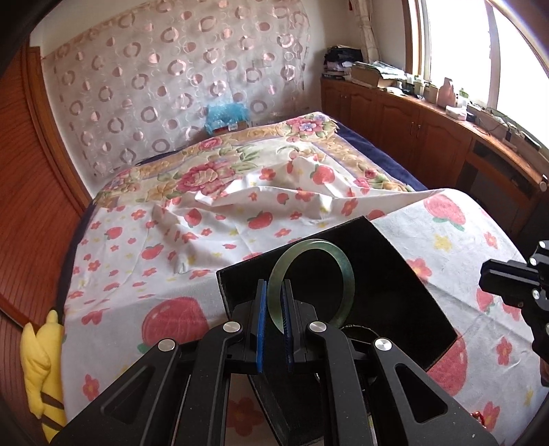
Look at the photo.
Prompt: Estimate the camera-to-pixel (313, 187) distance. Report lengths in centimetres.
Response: 63 centimetres

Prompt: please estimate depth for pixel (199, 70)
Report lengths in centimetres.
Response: 125 centimetres

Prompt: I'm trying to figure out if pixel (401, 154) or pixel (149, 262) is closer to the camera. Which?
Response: pixel (149, 262)

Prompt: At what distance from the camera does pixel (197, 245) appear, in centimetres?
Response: 49 centimetres

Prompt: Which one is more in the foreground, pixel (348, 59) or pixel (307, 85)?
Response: pixel (348, 59)

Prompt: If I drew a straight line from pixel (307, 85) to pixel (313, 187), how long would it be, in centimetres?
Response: 160 centimetres

